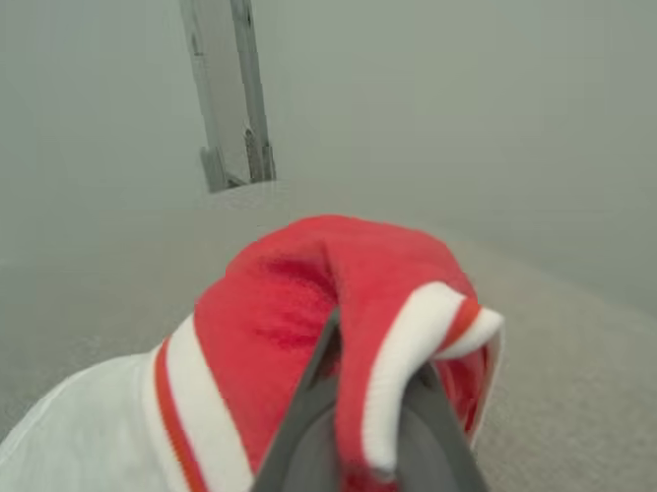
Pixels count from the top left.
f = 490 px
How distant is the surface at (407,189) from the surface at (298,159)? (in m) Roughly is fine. Roughly 0.31 m
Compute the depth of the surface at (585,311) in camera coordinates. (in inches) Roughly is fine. Roughly 14 in
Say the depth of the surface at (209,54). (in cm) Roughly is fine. Roughly 102 cm
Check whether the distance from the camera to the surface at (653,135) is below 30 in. Yes
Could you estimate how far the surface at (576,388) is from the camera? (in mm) Roughly 289 mm
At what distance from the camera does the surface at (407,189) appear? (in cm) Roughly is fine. Roughly 85 cm
